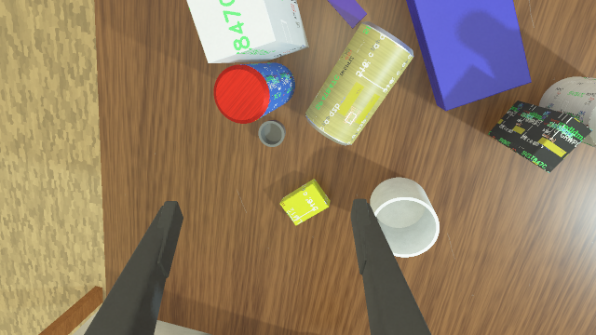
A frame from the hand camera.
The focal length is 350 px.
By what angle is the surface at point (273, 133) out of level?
Approx. 0 degrees
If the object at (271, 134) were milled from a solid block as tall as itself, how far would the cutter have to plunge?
Approx. 1.3 cm
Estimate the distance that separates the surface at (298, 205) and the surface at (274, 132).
Approx. 10.0 cm
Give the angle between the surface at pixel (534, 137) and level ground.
Approx. 90 degrees
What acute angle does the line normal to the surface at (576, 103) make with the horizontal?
Approx. 0 degrees
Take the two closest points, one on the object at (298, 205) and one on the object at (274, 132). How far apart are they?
Approx. 6.5 cm
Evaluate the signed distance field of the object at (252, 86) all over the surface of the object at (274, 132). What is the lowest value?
Approx. 1.7 cm
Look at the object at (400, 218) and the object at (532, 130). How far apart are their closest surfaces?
Approx. 9.7 cm
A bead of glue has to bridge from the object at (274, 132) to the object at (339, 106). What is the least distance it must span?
Approx. 3.9 cm
